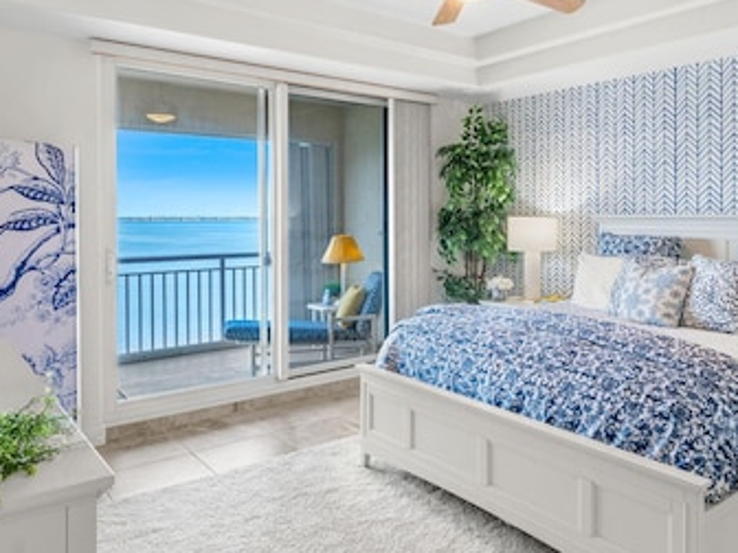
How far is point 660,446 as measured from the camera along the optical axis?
2.11 metres

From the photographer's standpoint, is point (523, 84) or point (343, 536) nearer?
point (343, 536)

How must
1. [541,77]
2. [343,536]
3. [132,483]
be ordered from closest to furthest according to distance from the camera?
[343,536], [132,483], [541,77]

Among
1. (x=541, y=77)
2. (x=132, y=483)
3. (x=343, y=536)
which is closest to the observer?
(x=343, y=536)

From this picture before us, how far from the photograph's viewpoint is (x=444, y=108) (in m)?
5.58

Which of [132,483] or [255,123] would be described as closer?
[132,483]

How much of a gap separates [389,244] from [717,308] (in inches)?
110

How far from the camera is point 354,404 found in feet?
16.3

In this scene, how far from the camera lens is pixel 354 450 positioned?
399cm

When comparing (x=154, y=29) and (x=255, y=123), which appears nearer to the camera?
(x=154, y=29)

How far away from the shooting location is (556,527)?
2532mm

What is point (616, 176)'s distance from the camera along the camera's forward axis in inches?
185

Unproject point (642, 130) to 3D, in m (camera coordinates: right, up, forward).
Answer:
(2.02, 1.08, 4.46)

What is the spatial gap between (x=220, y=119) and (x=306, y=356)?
1.90 m

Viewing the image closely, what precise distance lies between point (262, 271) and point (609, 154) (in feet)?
9.03

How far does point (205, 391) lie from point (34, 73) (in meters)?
2.25

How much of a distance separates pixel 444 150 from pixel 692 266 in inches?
101

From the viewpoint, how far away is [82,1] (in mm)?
3563

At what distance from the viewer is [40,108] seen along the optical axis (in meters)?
4.05

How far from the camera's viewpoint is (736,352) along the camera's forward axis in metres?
2.79

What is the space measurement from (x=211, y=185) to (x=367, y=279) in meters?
1.42

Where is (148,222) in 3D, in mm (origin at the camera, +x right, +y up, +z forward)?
(-1529, 408, 4956)

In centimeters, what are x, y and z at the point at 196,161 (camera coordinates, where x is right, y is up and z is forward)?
(-121, 85, 491)
